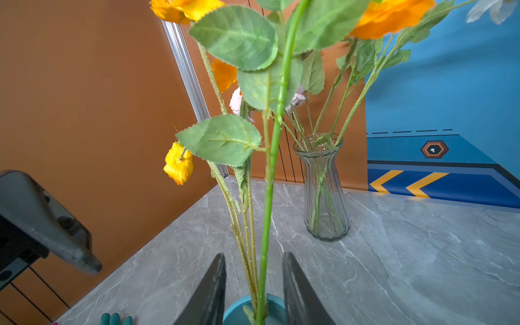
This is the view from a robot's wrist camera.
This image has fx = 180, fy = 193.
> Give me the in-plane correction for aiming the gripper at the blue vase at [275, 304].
Right: 1.7 cm, down: 6.4 cm
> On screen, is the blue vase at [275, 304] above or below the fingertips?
Below
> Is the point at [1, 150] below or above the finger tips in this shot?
Above
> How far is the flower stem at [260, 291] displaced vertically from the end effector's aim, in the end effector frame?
Down: 4.4 cm
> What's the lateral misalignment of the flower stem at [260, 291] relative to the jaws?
Right: 0.6 cm
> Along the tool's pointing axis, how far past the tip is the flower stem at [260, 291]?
1.0 cm
